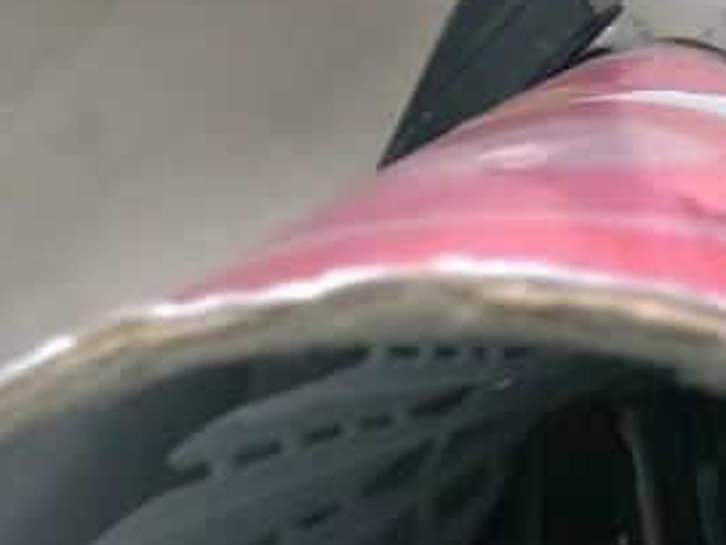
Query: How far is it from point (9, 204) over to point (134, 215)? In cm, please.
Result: 1.9 centimetres
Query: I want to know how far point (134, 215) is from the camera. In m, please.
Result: 0.177 metres
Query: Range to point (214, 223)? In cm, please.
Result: 17.8 centimetres
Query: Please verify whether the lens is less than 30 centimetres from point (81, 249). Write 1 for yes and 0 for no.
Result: 1
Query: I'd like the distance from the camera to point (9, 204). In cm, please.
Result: 17.7 centimetres
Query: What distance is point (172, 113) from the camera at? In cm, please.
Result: 18.4 centimetres
